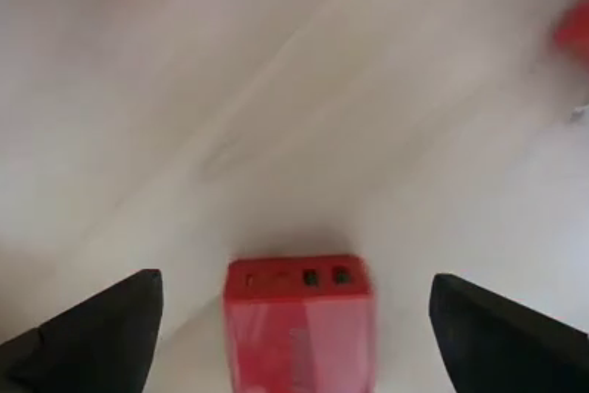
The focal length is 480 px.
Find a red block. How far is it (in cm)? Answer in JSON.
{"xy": [298, 299], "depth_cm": 14.1}
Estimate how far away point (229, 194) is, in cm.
15.9
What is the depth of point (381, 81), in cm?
14.5
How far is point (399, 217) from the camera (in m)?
0.16
